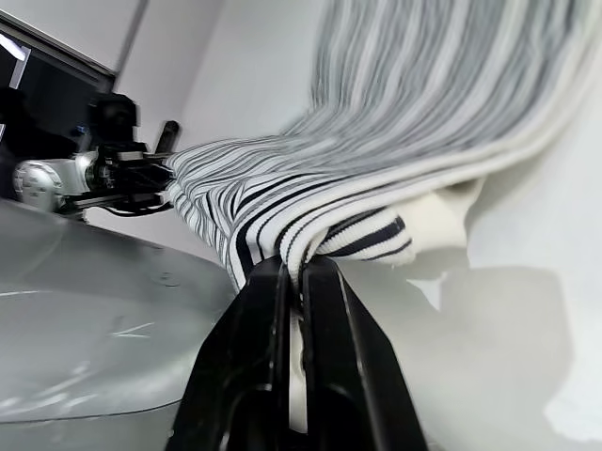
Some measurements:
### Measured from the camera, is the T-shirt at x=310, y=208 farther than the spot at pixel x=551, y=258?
No.

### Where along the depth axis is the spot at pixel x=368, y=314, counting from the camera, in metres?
Roughly 0.069 metres.

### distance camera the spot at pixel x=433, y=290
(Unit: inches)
Approximately 6.2 inches.

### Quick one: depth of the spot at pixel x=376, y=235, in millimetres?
That's 96 millimetres.

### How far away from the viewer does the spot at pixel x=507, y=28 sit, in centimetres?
That's 14.7 centimetres.

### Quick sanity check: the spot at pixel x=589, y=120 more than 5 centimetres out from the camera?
Yes.

